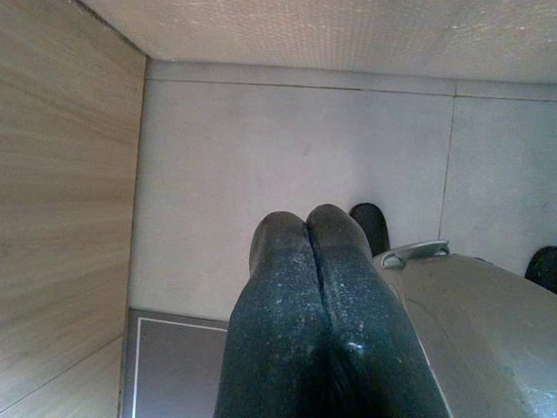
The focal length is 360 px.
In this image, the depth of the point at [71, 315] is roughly 20 in.
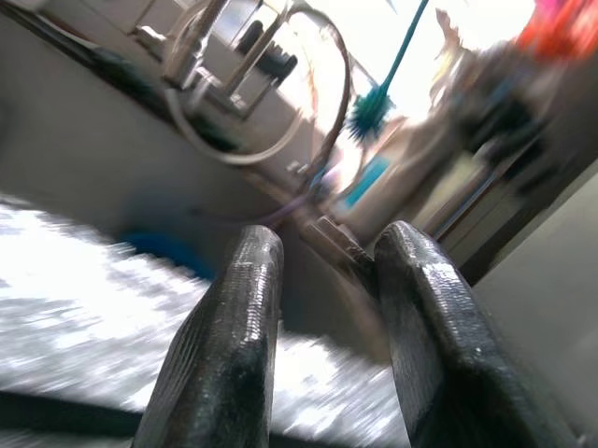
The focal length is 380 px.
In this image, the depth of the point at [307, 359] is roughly 8 in.
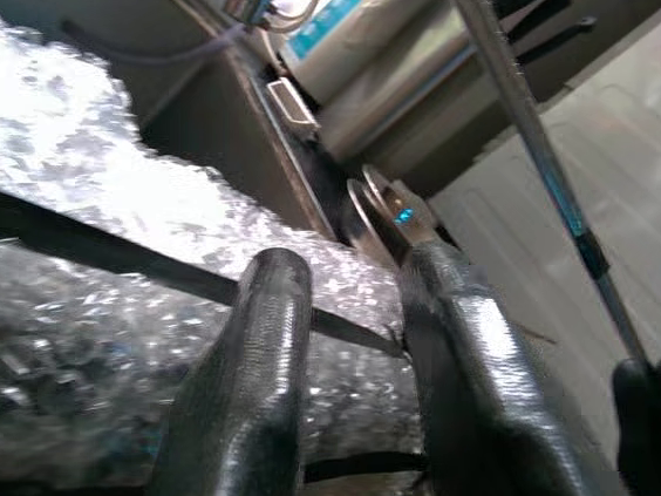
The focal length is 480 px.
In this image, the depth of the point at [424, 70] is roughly 20 in.
